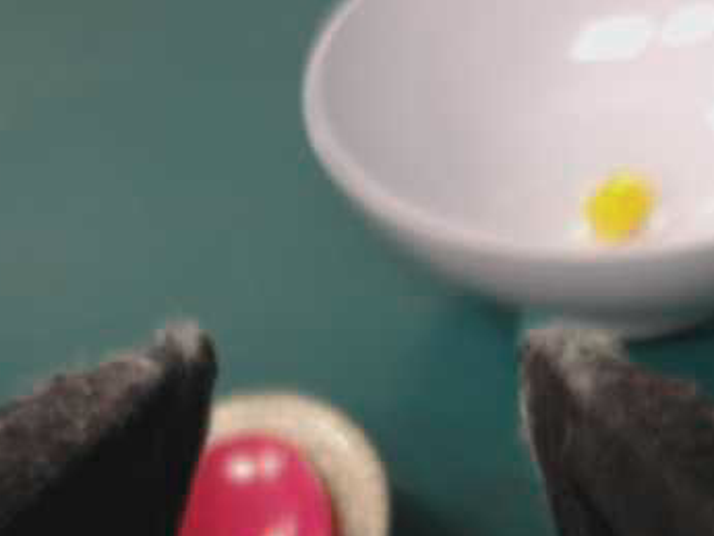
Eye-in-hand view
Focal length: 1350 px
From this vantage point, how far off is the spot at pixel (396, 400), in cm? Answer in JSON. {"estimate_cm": 35.6}
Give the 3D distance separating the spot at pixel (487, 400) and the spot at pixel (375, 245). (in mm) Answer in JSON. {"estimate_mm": 75}
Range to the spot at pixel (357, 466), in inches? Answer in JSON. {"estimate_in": 12.0}
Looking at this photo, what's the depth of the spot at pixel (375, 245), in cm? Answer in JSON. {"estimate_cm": 40.6}
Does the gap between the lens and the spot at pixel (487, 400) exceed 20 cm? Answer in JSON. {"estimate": true}
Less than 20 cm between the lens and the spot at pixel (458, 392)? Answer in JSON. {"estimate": false}
